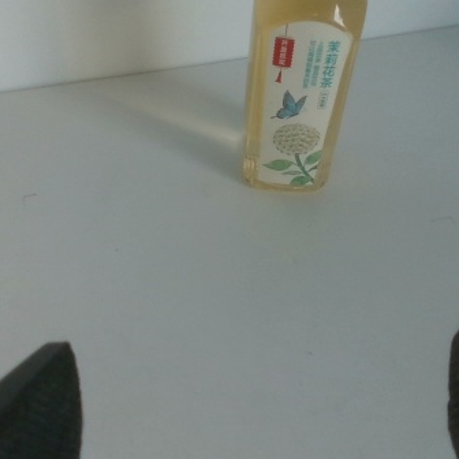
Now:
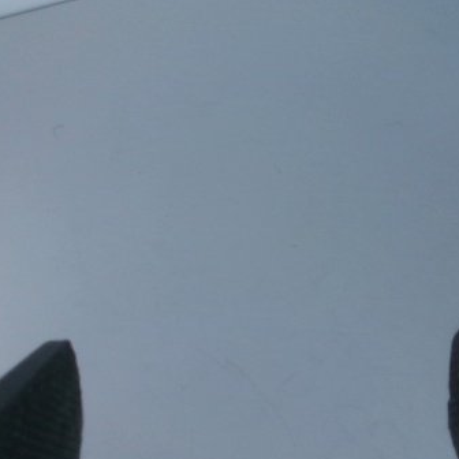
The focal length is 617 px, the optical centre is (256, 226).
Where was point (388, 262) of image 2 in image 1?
[429, 355]
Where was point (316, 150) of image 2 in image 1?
[335, 218]
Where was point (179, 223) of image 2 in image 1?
[151, 286]
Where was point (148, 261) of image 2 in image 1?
[101, 328]
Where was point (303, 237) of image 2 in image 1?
[313, 314]
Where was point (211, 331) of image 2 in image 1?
[169, 426]
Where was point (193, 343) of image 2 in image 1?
[141, 442]
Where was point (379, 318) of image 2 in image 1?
[416, 430]
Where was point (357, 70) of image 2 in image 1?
[388, 141]
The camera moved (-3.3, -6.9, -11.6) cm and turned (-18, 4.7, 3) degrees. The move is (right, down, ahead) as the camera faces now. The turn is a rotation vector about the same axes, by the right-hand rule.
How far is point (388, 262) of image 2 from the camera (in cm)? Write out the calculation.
Match in image 1: (429, 355)
Lens distortion: small
With the camera's turn undone = (429, 355) rotated by (18, -4.7, -3) degrees = (375, 151)
Parallax in y = 151 - 262 = -111 px
Pixels from centre = 151 - 226 = -75 px
Depth = (focal length · move down - pixels from centre · move ahead) / parallax = (617 · (-6.9) - (-75) · (-11.6)) / (-111) = (-4257.3 - 870) / (-111) = -5127.3 / (-111) = 46.2 cm
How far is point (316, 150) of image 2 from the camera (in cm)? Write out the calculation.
Match in image 1: (335, 218)
Lens distortion: small
With the camera's turn undone = (335, 218) rotated by (18, -4.7, -3) degrees = (281, 14)
Parallax in y = 14 - 150 = -136 px
Pixels from centre = 14 - 226 = -212 px
Depth = (focal length · move down - pixels from centre · move ahead) / parallax = (617 · (-6.9) - (-212) · (-11.6)) / (-136) = (-4257.3 - 2459.2) / (-136) = -6716.5 / (-136) = 49.4 cm
